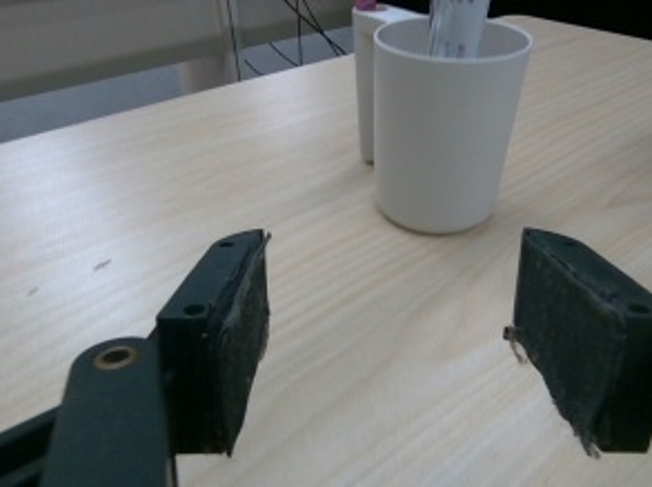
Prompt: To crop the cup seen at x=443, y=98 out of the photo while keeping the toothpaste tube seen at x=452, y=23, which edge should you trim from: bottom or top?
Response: bottom

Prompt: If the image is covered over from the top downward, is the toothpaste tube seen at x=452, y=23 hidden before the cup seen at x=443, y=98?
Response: yes

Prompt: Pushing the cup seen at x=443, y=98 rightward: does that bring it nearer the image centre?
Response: no

